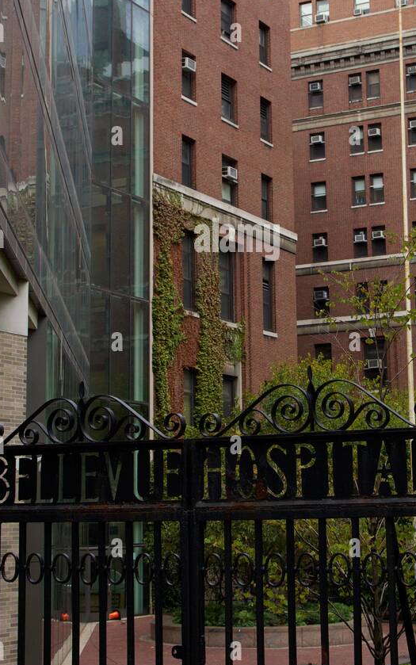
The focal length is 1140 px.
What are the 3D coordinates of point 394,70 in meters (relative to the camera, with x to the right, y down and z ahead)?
(9.48, -13.30, 57.26)

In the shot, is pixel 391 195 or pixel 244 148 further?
pixel 391 195

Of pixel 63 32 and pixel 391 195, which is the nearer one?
pixel 63 32

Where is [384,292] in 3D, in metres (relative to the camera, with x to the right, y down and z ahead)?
(2.95, -0.66, 18.95)

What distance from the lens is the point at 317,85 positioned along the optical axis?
59.5 metres

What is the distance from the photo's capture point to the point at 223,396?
38.7 meters

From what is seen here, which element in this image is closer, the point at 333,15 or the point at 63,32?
the point at 63,32

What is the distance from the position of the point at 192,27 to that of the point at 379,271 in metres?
19.8

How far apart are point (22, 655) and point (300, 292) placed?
51.7 metres

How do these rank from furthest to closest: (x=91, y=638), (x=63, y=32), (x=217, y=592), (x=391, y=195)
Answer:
(x=391, y=195)
(x=91, y=638)
(x=63, y=32)
(x=217, y=592)

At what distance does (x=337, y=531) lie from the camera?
15958 mm

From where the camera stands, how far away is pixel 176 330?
3564cm

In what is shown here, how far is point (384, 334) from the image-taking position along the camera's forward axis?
63.9ft

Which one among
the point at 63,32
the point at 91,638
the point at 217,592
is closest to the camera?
the point at 217,592

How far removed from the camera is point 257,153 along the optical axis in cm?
4210

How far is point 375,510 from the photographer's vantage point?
230 inches

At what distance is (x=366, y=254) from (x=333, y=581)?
4042 cm

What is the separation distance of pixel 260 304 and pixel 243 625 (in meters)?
17.9

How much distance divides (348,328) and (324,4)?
19227mm

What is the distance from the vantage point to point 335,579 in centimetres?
1680

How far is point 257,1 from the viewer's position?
43.2 metres

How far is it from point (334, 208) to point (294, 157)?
13.5 feet

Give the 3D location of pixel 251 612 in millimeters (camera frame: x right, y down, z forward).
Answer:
(977, 6232, 25758)
